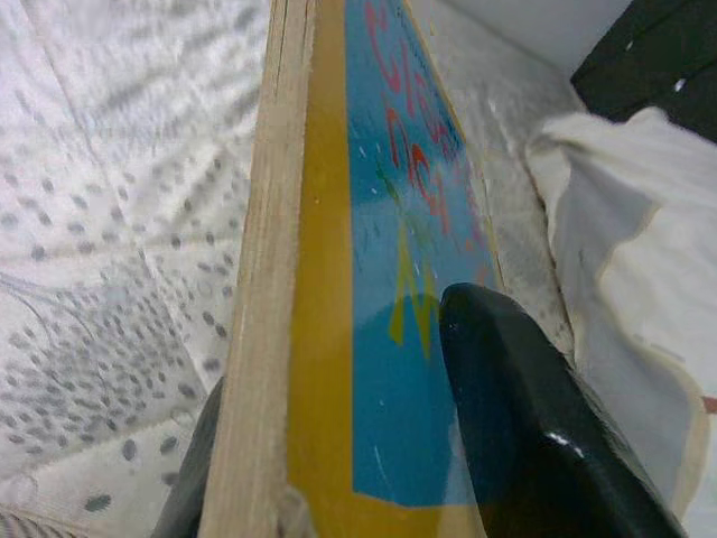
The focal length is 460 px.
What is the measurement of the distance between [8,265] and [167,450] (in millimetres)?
122

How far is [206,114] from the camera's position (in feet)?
1.225

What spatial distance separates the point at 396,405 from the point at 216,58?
45.1cm

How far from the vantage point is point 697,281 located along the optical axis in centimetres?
34.1

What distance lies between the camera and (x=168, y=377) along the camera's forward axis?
22.2 cm

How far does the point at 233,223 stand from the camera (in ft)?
1.016

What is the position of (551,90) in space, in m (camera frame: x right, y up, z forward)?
(0.446, 0.418, 1.051)

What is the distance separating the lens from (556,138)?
22.92 inches

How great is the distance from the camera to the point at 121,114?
0.326 m

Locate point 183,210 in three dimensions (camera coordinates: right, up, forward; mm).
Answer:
(-117, 38, 295)

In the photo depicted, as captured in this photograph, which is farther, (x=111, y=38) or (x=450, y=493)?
(x=111, y=38)

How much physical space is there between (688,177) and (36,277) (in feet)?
1.742

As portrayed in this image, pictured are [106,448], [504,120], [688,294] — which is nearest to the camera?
[106,448]

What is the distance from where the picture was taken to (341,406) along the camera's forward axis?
0.066m

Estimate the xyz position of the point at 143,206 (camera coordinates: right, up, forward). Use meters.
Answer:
(-0.137, 0.039, 0.282)

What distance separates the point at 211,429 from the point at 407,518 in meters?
0.036

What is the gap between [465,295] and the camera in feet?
0.314

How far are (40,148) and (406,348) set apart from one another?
0.960 ft

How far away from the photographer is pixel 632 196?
43.6 cm

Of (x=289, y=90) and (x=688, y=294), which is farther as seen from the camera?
(x=688, y=294)

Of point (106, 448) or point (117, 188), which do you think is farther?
point (117, 188)

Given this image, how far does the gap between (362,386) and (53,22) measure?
0.433 metres

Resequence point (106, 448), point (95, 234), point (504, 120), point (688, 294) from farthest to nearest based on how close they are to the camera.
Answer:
point (504, 120) → point (688, 294) → point (95, 234) → point (106, 448)
